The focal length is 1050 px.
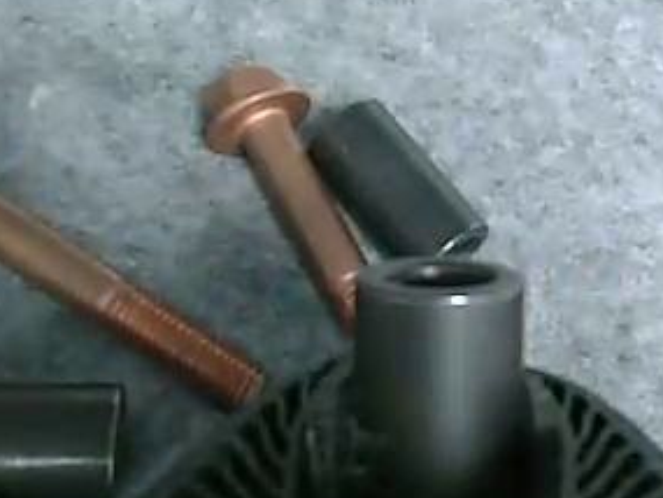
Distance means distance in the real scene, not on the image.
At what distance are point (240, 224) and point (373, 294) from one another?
0.085m

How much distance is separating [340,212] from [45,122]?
5.6cm

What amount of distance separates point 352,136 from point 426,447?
8.9 cm

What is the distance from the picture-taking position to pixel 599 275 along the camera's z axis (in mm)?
200

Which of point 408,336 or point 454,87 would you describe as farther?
point 454,87

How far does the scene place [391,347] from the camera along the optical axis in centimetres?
11.3

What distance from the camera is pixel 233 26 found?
21.7 centimetres

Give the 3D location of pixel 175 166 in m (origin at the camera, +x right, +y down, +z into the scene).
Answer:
(-0.028, -0.015, 0.201)

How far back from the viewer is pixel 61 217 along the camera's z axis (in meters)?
0.193

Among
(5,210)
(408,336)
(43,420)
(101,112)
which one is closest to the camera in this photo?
(408,336)

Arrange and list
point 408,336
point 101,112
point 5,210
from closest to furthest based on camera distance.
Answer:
point 408,336, point 5,210, point 101,112

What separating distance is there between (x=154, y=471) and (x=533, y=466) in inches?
3.01

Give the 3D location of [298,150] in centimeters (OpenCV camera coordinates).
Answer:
(-0.6, -1.8, 19.5)

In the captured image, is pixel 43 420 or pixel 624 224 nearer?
pixel 43 420

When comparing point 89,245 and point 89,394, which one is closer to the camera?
point 89,394

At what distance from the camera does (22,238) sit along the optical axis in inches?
7.08

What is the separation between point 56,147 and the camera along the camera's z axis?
7.86 inches

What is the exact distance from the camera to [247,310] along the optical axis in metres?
0.188

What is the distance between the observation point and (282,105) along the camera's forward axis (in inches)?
7.77

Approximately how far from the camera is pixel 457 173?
0.207 meters

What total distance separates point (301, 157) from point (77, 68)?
0.156ft

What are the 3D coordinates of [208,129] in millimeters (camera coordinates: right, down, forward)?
(-22, -22, 197)

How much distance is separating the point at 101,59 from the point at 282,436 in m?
0.118
